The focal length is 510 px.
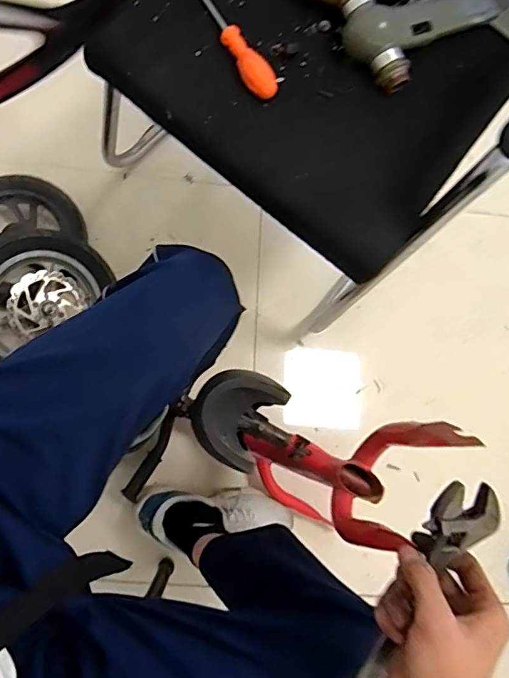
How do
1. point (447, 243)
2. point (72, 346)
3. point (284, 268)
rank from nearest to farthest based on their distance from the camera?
point (72, 346)
point (284, 268)
point (447, 243)

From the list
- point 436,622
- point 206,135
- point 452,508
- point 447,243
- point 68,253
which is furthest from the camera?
point 447,243

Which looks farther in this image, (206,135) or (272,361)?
(272,361)

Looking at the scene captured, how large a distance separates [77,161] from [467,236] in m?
0.858

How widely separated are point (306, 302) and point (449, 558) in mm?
667

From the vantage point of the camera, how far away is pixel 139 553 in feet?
2.931

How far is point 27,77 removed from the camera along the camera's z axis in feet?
1.643

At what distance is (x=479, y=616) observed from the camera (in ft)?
1.261

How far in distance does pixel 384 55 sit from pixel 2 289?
0.733 m

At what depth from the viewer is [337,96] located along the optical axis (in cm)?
63.9

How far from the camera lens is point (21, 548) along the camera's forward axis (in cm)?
40.9

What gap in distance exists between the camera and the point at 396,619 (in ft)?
1.307

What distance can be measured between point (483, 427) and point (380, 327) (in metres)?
0.272

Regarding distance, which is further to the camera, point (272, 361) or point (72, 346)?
point (272, 361)

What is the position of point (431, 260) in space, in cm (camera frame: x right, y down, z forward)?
(36.9, -17.1, 111.8)

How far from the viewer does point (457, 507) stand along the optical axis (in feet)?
1.310

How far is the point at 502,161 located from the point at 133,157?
2.474ft

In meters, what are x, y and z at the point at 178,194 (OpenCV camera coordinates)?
(-0.167, -0.314, 1.061)

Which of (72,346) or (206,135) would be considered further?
(206,135)

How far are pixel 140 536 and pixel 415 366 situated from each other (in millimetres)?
634

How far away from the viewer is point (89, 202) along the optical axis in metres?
1.037

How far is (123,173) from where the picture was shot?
1.043 metres

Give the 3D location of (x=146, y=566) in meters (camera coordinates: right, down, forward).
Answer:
(-0.191, 0.394, 0.890)
